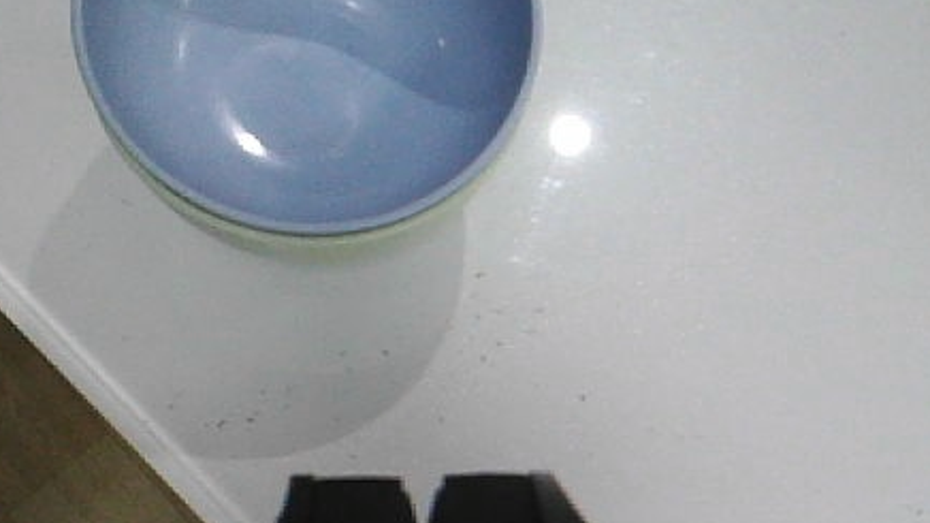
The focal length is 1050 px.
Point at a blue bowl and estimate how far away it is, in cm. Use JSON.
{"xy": [306, 11], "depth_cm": 36.2}
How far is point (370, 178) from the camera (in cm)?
34.6
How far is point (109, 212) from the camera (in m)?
0.357
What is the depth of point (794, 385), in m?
0.347
